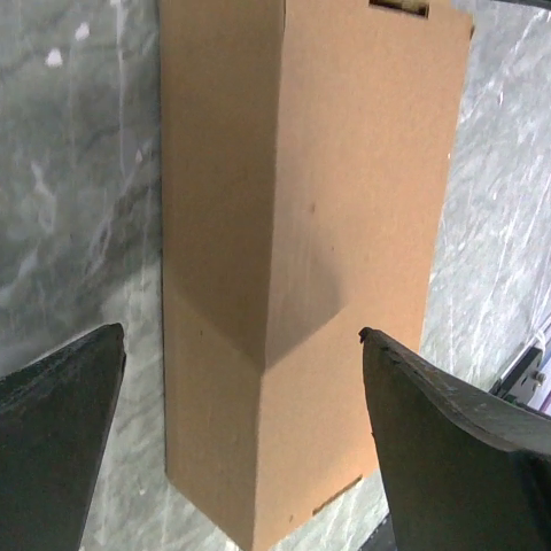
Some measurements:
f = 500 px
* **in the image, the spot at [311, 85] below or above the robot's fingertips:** Above.
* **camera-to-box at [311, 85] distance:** 12.4 centimetres.
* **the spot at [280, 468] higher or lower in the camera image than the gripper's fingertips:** Lower.
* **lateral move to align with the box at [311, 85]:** 1.8 centimetres to the right.
